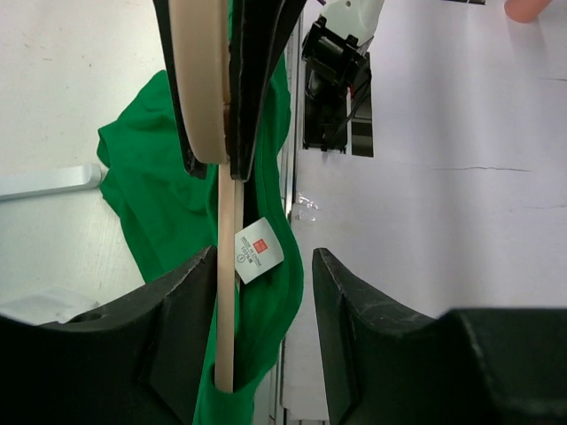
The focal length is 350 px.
Which is nearer to us in this shot, the spot at 293,390 or the spot at 57,108?

The spot at 293,390

The spot at 158,244 and the spot at 342,110: which is further from the camera?

The spot at 342,110

Estimate the distance from the camera to the spot at 427,197. In mm, please.

546 mm

Which is nearest the camera out of the spot at 172,127 and the spot at 445,163?

The spot at 172,127

